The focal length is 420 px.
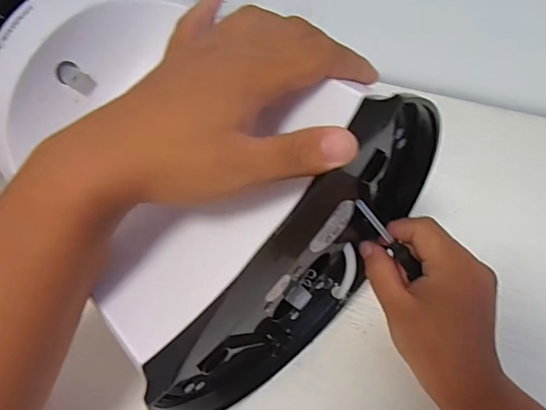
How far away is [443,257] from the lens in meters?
0.275

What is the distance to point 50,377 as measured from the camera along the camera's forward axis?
0.672 ft

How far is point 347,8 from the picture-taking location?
3.360ft

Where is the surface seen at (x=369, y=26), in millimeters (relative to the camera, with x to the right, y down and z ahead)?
(227, -431, 1048)

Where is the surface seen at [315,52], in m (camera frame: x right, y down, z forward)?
(0.018, -0.069, 0.194)

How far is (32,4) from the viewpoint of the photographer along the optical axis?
25.3 centimetres

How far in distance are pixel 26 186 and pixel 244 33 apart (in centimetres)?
12.0

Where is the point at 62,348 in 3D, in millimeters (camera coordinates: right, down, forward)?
(-107, 73, 205)

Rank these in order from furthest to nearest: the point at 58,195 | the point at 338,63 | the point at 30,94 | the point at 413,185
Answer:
the point at 413,185 → the point at 30,94 → the point at 338,63 → the point at 58,195

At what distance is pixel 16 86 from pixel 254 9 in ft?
0.485

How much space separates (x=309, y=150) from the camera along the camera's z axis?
0.174 metres

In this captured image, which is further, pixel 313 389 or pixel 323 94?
pixel 313 389

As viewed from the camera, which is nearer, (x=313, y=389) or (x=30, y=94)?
(x=30, y=94)

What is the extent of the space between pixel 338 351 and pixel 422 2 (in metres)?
0.938

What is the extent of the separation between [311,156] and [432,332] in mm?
160

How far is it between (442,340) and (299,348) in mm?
102

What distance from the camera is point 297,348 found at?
1.073 ft

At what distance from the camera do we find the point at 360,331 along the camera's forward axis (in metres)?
0.345

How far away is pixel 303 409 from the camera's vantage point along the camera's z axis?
30.2 cm

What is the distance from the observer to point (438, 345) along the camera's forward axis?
27.3cm

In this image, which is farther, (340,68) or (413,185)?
(413,185)

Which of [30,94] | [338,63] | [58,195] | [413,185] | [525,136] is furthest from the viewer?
[525,136]

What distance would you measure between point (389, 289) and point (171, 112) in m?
0.188
